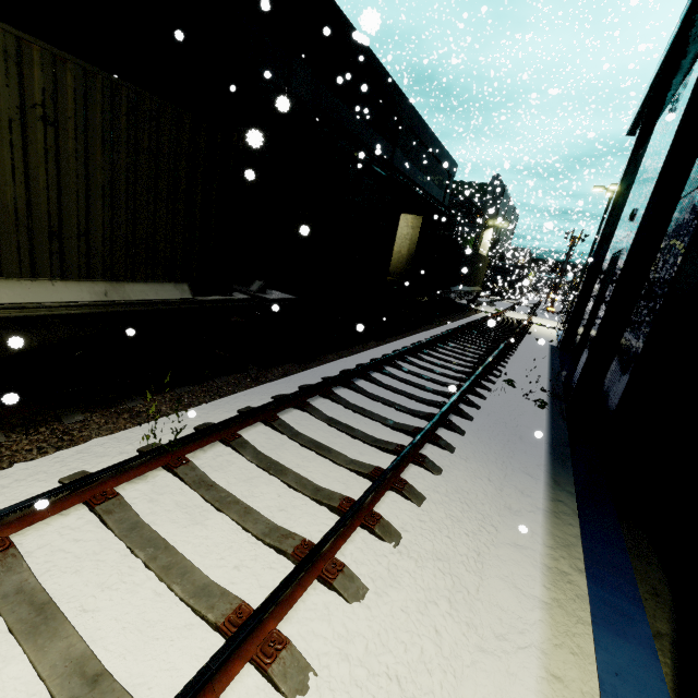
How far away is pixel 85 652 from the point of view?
2.18 meters

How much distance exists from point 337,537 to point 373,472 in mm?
1208

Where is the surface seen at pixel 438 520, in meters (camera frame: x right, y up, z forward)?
(1.02, -1.95, 3.97)

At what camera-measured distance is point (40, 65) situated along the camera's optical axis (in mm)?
3553

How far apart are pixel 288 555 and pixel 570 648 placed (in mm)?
2505

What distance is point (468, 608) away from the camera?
310 cm

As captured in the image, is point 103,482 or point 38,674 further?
point 103,482

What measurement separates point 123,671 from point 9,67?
522cm

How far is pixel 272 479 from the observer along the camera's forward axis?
4.08 m

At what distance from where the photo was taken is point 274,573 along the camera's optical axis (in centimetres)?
295

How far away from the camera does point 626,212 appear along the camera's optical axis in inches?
559

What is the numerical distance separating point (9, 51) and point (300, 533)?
5414 mm

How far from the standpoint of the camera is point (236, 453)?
4.37 meters

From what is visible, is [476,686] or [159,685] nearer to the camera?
[159,685]

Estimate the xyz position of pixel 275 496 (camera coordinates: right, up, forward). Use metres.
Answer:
(-0.80, -1.61, 3.81)

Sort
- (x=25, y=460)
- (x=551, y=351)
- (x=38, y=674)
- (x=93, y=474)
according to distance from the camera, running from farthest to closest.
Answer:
(x=551, y=351) → (x=25, y=460) → (x=93, y=474) → (x=38, y=674)

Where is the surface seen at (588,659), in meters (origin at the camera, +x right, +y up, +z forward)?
(1.98, -2.56, 2.88)

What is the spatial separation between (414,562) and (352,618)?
87 centimetres

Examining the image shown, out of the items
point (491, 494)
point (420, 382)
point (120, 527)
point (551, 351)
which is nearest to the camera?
point (120, 527)

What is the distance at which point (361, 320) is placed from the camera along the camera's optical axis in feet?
47.9

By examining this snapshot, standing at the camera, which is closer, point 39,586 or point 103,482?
point 39,586

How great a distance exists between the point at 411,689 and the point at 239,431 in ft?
11.0

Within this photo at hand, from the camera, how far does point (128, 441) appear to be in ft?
14.4
